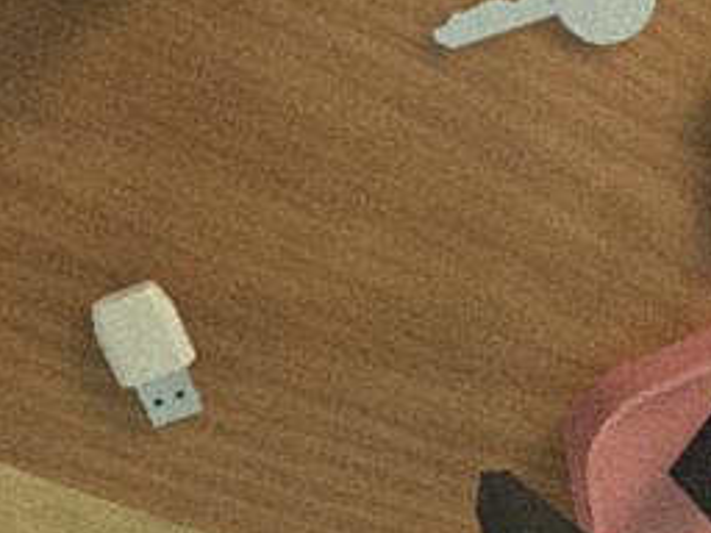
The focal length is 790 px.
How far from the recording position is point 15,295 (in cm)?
16.2

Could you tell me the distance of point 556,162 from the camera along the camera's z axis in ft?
0.576

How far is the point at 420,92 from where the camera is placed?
0.543 feet

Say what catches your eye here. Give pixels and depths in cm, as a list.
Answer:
- USB stick (148, 351): 16.3 cm
- tray (667, 423): 20.1 cm

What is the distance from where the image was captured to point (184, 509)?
18.6 centimetres

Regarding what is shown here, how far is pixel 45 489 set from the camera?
3.008ft

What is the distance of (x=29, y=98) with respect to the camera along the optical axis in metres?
0.151
